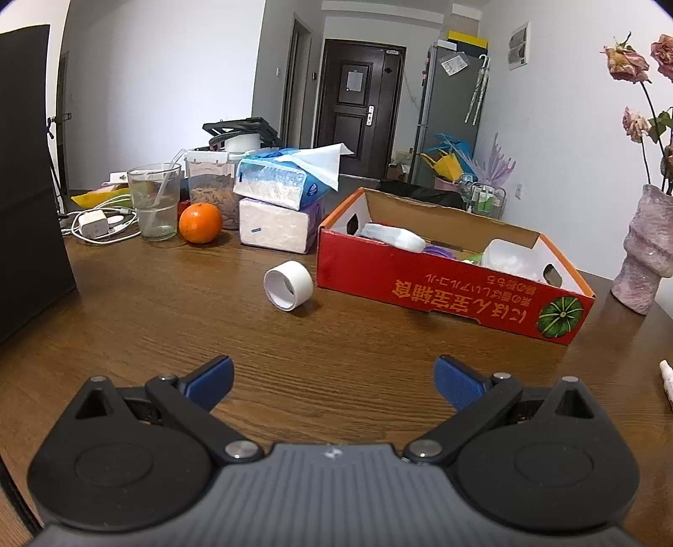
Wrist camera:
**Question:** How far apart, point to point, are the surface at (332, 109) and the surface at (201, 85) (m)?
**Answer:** 2.33 meters.

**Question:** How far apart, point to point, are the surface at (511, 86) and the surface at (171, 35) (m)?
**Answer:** 2.91 meters.

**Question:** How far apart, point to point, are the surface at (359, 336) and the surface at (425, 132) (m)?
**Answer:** 2.80 meters.

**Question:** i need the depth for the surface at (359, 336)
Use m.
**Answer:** 0.29 meters.

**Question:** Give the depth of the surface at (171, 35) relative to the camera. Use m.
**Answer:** 1.93 meters.

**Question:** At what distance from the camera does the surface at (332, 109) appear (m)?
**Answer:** 4.07 meters.

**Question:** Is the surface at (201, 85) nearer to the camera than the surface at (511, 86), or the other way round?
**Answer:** The surface at (511, 86).

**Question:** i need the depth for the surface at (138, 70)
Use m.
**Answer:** 2.10 meters.

